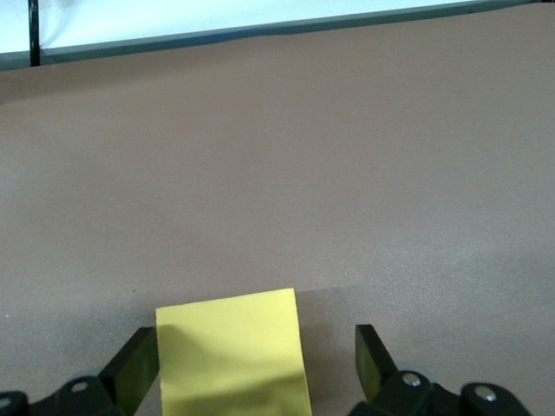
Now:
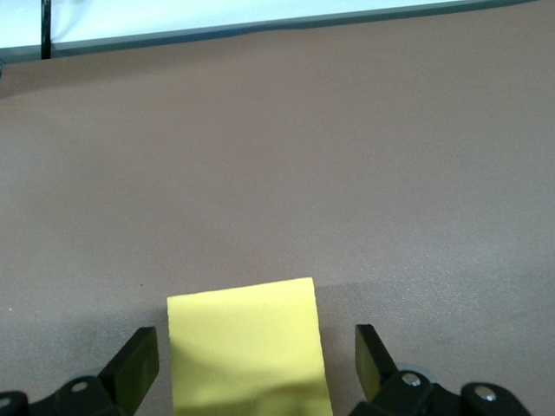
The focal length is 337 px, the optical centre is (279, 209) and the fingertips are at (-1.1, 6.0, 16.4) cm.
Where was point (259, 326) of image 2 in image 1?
[243, 332]
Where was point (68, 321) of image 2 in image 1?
[63, 327]
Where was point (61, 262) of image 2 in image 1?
[55, 269]
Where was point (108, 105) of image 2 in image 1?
[98, 113]
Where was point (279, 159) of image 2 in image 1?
[267, 166]
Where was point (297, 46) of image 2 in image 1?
[286, 51]
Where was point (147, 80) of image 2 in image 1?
[136, 87]
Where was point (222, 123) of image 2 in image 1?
[211, 130]
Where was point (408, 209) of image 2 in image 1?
[391, 214]
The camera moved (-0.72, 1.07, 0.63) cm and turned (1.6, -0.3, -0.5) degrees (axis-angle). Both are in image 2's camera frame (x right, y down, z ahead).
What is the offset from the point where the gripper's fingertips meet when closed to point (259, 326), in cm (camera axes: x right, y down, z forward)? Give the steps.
In image 1: (243, 332)
Lens distortion: small
Without the rotation = (243, 332) rotated by (-1.6, 0.3, 0.5) degrees = (243, 342)
Shift in x = 243 - 259 = -16 px
Pixels from centre = 243 - 279 = -36 px
Depth = (focal length × move right - pixels from centre × move ahead) / shift = (337 × (-0.72) - (-36) × 0.63) / (-16) = (-242.64 - (-22.68)) / (-16) = -219.96 / (-16) = 13.7 cm
Right of the camera = (x - centre x) × depth / focal length = (259 - 279) × 13.7 / 337 = -0.8 cm
Down from the camera = (y - centre y) × depth / focal length = (326 - 209) × 13.7 / 337 = 4.8 cm
Offset = (right, down, depth) - fingertips = (-0.8, 4.8, 13.7) - (-1.1, 6.0, 16.4) = (0.3, -1.2, -2.7) cm
If I closed now, would that point be between the fingertips? maybe
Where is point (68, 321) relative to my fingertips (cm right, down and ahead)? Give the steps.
In image 1: (63, 327)
Lens distortion: small
Without the rotation = (63, 327) rotated by (-1.6, 0.3, 0.5) degrees = (62, 335)
Shift in y = 335 - 321 = 14 px
Pixels from centre = 335 - 209 = 126 px
Depth = (focal length × move down - pixels from centre × move ahead) / shift = (337 × 1.07 - 126 × 0.63) / 14 = (360.59 - 79.38) / 14 = 281.21 / 14 = 20.1 cm
Right of the camera ≈ -12.8 cm
Down from the camera ≈ 6.8 cm
Offset = (right, down, depth) - fingertips = (-12.8, 6.8, 20.1) - (-1.1, 6.0, 16.4) = (-11.7, 0.8, 3.7) cm
If I closed now, would that point be between the fingertips? no
